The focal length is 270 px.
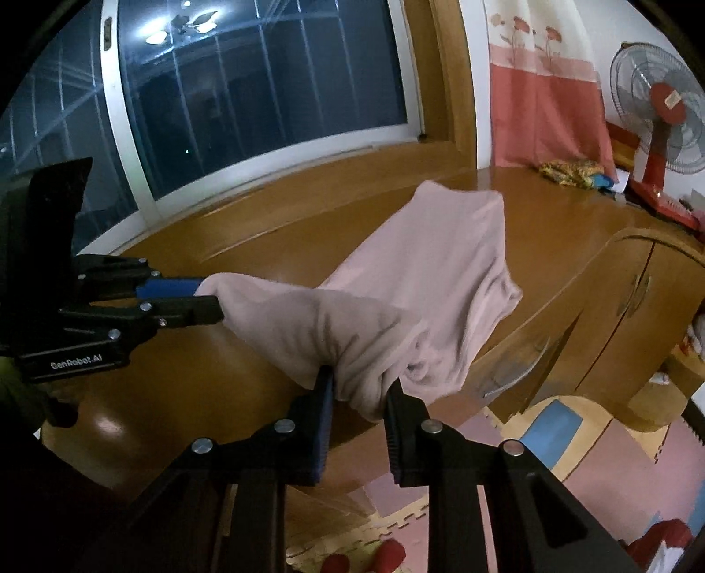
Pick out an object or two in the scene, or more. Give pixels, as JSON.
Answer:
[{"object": "garment", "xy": [441, 273]}, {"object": "window", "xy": [220, 102]}, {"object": "cabinet", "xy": [639, 300]}]

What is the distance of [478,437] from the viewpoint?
0.839 m

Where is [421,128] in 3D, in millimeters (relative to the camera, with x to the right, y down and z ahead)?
(182, -457, 604)

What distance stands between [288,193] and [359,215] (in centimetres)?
13.9

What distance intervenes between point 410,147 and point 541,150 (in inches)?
18.91

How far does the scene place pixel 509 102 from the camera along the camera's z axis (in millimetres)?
541

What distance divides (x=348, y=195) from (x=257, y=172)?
20.3 centimetres

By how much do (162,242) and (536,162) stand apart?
0.994m

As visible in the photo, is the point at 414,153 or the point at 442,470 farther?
the point at 414,153

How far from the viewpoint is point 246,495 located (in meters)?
0.050

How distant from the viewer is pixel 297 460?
0.068 metres

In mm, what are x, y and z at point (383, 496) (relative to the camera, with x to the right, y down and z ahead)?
(103, 668, 744)

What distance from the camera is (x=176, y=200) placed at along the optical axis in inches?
17.92

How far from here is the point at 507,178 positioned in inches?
22.43

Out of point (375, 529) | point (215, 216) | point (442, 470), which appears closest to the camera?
point (442, 470)

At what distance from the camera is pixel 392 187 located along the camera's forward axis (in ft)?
1.792

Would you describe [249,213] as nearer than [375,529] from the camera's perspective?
Yes

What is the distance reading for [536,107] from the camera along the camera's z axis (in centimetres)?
51.7
